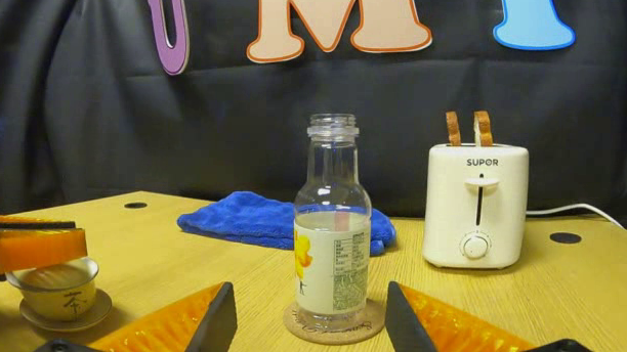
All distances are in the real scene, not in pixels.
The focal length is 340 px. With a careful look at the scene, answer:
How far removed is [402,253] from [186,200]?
1.760 feet

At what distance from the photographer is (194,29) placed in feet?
2.191

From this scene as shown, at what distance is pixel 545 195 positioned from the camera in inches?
19.85

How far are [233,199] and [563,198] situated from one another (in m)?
0.636

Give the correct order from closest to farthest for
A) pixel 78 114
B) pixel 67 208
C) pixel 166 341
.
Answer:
1. pixel 166 341
2. pixel 67 208
3. pixel 78 114

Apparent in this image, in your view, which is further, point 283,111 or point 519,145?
point 283,111

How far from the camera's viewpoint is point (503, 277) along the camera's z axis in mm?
315

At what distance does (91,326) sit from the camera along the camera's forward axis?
206 mm

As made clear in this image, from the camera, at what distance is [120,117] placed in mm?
797

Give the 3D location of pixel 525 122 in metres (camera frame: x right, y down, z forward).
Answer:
(0.382, -0.102, 0.493)

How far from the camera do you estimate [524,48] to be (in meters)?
0.461

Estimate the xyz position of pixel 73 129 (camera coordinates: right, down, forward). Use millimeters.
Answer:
(-797, -155, 856)

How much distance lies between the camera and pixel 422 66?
0.534m

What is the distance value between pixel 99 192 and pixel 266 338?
91.6cm

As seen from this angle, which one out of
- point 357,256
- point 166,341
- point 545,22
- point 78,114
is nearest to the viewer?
point 166,341

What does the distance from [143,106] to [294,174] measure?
1.520 feet

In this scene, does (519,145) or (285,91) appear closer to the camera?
(519,145)

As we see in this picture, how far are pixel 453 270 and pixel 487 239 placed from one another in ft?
0.210

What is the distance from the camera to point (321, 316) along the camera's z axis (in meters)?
0.237

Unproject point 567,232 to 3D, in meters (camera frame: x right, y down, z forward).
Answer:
(0.416, 0.118, 0.412)

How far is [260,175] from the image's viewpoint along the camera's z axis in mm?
695

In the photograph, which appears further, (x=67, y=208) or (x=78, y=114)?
(x=78, y=114)

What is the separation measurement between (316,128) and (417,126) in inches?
14.89
